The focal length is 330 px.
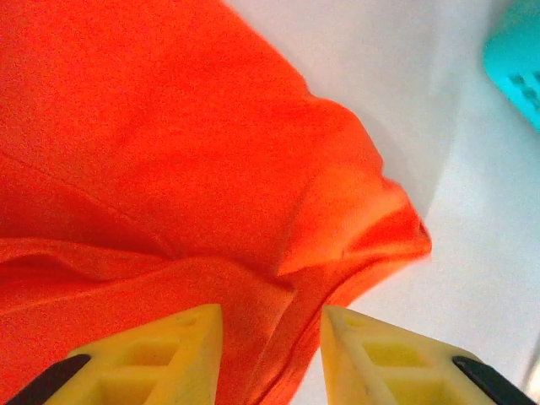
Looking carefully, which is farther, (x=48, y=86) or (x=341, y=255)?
(x=341, y=255)

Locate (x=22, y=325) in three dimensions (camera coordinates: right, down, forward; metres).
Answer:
(-0.093, 0.046, 0.123)

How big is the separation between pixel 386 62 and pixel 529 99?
78mm

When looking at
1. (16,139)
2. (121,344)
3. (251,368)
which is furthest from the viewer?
(251,368)

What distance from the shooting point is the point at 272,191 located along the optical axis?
6.02 inches

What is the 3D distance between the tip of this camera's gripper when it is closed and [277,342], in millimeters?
71

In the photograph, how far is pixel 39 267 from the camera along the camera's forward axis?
0.129m

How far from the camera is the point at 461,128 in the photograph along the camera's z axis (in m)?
0.182

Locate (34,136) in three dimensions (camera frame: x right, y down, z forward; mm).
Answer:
(-91, -26, 128)

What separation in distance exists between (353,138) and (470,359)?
0.111m

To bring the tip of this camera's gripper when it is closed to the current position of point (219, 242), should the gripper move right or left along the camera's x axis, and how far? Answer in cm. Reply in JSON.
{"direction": "left", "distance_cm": 2.3}

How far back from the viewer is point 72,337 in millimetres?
129

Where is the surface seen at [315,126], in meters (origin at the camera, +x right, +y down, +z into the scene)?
(0.022, -0.036, 0.155)

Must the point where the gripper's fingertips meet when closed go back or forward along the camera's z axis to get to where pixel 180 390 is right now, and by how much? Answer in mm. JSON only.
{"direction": "back", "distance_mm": 39}

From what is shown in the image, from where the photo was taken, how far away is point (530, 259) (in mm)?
204

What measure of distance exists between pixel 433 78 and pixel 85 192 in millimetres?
178

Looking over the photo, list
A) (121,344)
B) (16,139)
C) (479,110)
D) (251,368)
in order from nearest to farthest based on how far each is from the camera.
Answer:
(121,344)
(16,139)
(251,368)
(479,110)

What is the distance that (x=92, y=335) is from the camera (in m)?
0.131

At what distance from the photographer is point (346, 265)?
0.164 m

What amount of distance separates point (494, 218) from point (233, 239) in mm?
155

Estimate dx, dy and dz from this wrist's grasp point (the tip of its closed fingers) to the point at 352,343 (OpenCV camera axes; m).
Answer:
(0.016, -0.004, -0.025)

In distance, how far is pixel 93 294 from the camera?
130mm

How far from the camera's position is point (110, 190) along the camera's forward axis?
0.136m

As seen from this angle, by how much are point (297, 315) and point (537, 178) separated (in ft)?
0.557

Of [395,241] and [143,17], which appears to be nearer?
[143,17]

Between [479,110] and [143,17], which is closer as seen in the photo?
[143,17]

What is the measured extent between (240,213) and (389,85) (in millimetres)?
100
